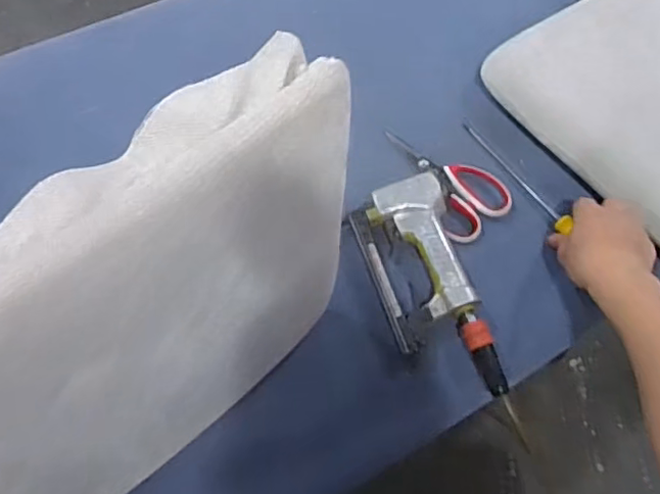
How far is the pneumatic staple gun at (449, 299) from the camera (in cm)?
66.7
